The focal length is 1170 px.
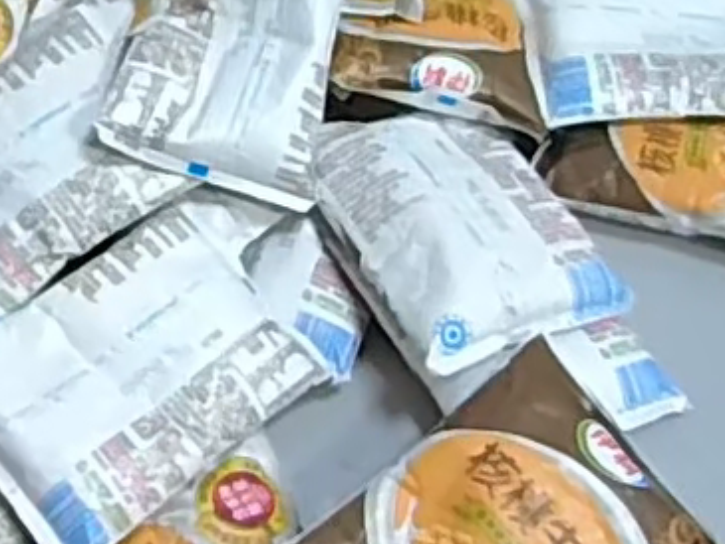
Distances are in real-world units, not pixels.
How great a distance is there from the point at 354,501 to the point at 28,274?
151 millimetres

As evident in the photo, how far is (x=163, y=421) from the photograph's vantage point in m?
0.424

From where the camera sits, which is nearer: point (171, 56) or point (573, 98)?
point (171, 56)

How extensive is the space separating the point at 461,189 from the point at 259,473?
0.455ft

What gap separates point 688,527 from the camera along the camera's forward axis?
417 mm

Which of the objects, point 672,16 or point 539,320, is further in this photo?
point 672,16

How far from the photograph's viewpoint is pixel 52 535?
16.02 inches

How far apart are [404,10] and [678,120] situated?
0.429 feet

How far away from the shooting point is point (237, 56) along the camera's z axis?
473 mm

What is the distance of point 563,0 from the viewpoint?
1.767ft

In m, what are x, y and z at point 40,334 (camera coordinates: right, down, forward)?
(-0.120, 0.023, 0.432)

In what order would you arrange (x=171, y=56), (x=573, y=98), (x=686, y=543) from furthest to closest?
(x=573, y=98)
(x=171, y=56)
(x=686, y=543)

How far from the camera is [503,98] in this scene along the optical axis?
0.501 meters

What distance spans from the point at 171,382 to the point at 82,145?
100 mm

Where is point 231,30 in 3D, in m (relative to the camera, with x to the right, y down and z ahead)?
(-0.054, -0.100, 0.480)

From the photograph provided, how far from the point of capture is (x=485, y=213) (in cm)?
46.8

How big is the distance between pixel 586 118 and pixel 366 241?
0.408 feet

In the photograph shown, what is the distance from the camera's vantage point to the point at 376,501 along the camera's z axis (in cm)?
41.8

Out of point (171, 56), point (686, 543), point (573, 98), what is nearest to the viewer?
point (686, 543)

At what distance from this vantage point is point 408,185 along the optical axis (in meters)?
0.473

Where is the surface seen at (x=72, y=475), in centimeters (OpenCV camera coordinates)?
(-10.1, 7.1, 40.7)

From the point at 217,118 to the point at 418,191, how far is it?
85mm

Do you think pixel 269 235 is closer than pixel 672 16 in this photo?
Yes
